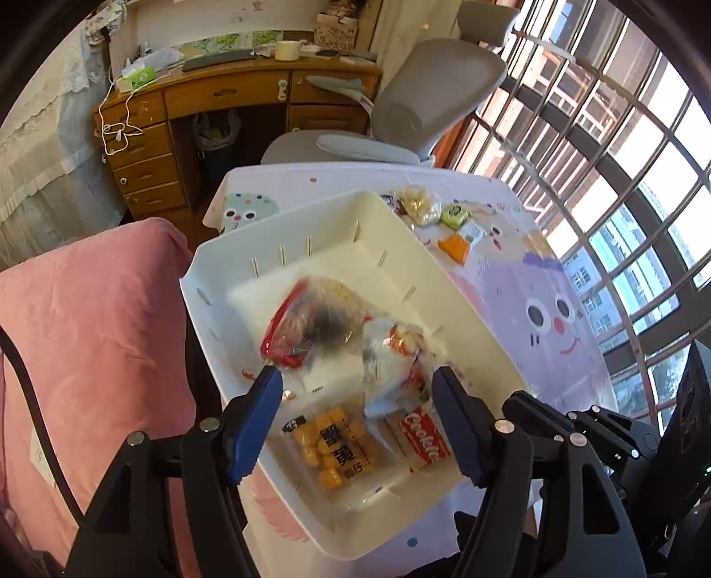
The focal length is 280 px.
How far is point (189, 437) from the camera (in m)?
0.07
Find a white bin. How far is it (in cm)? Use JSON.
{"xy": [249, 262], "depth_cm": 31.0}
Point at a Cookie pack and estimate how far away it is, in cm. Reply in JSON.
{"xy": [421, 435], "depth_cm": 24.2}
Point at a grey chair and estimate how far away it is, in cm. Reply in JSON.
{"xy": [421, 102], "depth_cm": 62.6}
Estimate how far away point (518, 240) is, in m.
0.49
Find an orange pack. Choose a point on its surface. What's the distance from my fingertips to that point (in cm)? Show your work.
Where the fingertips would meet: at (353, 373), depth ≈ 13.1 cm
Orange pack: at (456, 246), depth ≈ 41.2 cm
Ahead = object depth − fingertip depth = 41.2 − 13.1 = 28.1 cm
Right of the fingertips ≈ 16.3 cm
Down from the fingertips ≈ -12.2 cm
Straight-line distance = √(ahead² + right² + down²) = √(28.1² + 16.3² + (-12.2)²) = 34.7 cm
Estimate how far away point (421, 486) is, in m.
0.21
